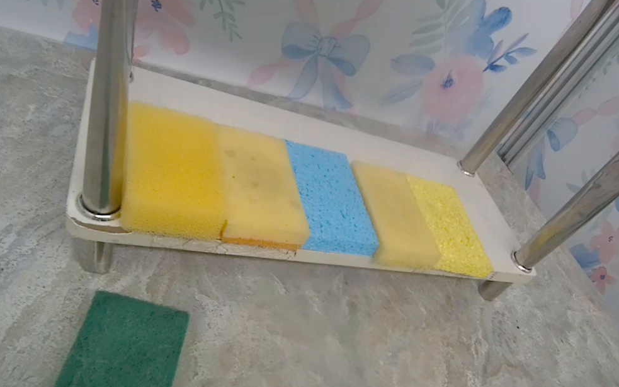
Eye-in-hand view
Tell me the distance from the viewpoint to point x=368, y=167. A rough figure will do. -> ~46 cm.
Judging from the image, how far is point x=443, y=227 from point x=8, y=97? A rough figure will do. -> ~45 cm.
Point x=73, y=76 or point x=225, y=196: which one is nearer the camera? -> Point x=225, y=196.
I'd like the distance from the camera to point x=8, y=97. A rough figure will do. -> ~44 cm.
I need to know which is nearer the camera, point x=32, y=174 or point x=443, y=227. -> Point x=32, y=174.
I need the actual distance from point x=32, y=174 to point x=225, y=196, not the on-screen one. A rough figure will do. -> ~19 cm.
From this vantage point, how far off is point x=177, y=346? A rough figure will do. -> ~31 cm.
